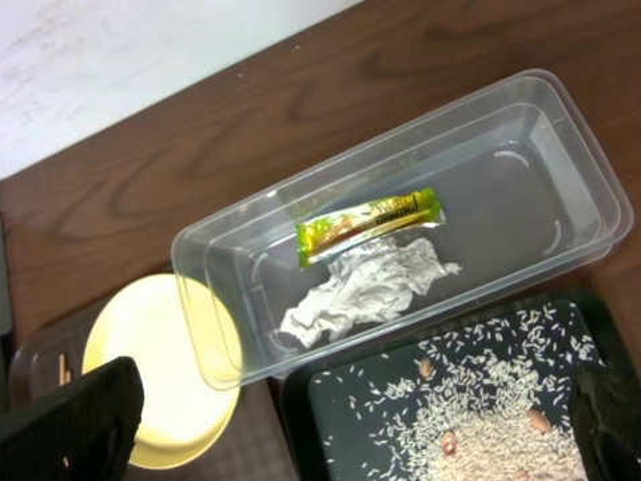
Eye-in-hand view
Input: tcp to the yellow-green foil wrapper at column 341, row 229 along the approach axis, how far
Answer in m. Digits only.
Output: 0.294
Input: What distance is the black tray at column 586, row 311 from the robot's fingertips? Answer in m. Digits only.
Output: 0.321
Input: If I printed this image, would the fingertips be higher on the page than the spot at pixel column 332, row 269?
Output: no
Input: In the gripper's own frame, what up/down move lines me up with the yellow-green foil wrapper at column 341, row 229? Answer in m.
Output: 0.086 down
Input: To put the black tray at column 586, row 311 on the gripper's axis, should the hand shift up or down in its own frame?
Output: down
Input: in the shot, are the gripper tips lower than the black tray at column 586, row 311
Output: yes
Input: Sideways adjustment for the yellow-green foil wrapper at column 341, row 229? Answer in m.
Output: 0.010 left
